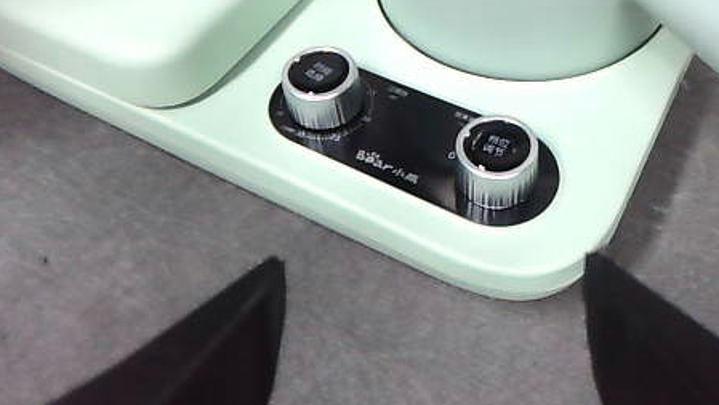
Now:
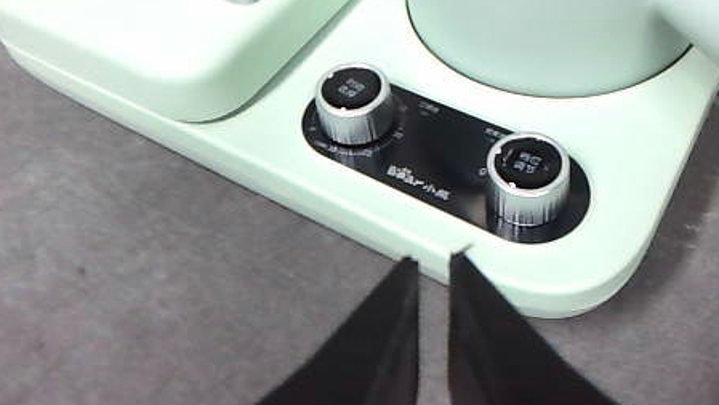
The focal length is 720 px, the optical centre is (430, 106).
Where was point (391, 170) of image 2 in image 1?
[360, 154]
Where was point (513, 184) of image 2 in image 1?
[482, 167]
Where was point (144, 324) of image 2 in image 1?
[110, 313]
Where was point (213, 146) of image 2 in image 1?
[178, 132]
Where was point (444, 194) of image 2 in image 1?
[413, 178]
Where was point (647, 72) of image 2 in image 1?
[617, 54]
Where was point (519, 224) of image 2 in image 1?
[488, 207]
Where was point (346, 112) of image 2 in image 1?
[313, 97]
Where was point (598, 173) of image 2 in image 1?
[566, 155]
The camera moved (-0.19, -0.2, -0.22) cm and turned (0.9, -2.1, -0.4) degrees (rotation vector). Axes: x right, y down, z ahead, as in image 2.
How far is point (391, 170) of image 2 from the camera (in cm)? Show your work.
Match in image 1: (360, 154)
Lens distortion: small
Corrected for the turn = (360, 154) rotated by (-0.9, 2.1, 0.4) degrees = (386, 165)
Disparity in x = 386 - 391 = -5 px, too small to triangulate
Depth by eye ~ 30.7 cm
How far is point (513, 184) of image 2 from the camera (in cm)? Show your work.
Match in image 1: (482, 167)
Lens distortion: small
Corrected for the turn = (482, 167) rotated by (-0.9, 2.1, 0.4) degrees = (508, 179)
Disparity in x = 508 - 513 = -5 px, too small to triangulate
Depth by eye ~ 27.8 cm
